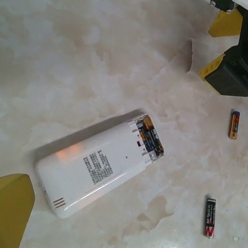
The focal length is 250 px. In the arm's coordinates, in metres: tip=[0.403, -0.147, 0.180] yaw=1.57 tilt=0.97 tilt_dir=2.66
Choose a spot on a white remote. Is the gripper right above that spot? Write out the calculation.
White remote: pixel (97, 165)
Going straight down, the gripper lands at: (56, 190)
Error right in the picture: about 0.033 m
Error up in the picture: about 0.022 m
Picture right, in the arm's axes = (cos(yaw), sin(yaw)) = (cos(1.57), sin(1.57)) = (0.001, 1.000)
Picture up, in the arm's axes = (-sin(yaw), cos(yaw)) = (-1.000, 0.001)
Move = error right * picture right + error up * picture up = 0.033 * (0.001, 1.000) + 0.022 * (-1.000, 0.001) = (-0.022, 0.033) m
New position = tip + move = (0.403, -0.147) + (-0.022, 0.033) = (0.381, -0.114) m
Length of the move = sqrt((-0.022)^2 + 0.033^2) = 0.040 m
Lined up (within 0.02 m)? 0.040 >= 0.02, so no
